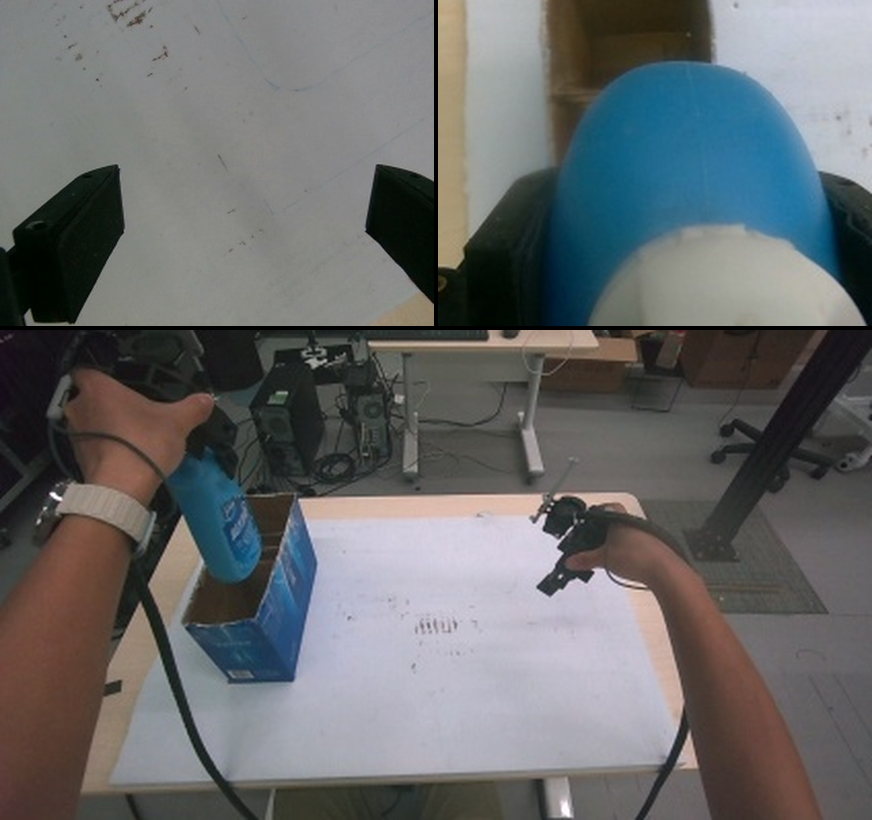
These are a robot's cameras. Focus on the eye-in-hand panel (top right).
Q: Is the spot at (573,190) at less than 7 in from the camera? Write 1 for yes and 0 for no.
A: 1
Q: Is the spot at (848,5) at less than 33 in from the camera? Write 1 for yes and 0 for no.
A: 1
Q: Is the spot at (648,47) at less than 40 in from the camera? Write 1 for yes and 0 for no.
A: 1
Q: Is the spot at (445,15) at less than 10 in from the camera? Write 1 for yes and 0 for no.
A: 0
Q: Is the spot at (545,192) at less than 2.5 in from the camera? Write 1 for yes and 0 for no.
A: 0
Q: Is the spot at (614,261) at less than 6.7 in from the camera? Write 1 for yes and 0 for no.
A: 1
